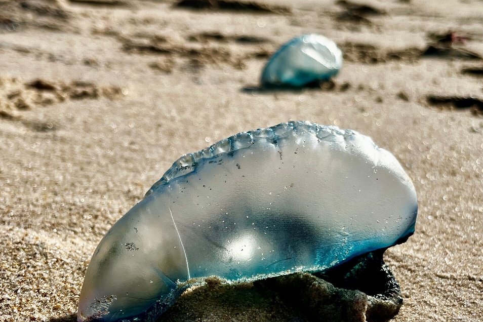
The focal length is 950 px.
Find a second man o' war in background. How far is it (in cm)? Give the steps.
Pixel: (302, 63)
Edges: (259, 78), (340, 49)
Size in the image = sqrt((340 - 259)**2 + (78 - 49)**2) = 86 px
Physical size ~ 6.2 cm
Distance from the camera = focal length * physical size / size in the image = 950 * 6.2 / 86 = 68.5 cm
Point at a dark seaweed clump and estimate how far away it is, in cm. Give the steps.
Pixel: (228, 4)
Edges: (177, 1), (290, 9)
Size in the image = sqrt((290 - 177)**2 + (9 - 1)**2) = 113 px
Physical size ~ 13.0 cm
Distance from the camera = focal length * physical size / size in the image = 950 * 13.0 / 113 = 109.3 cm
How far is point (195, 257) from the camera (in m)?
0.34
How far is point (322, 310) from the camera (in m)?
0.36
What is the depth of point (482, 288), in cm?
39.9
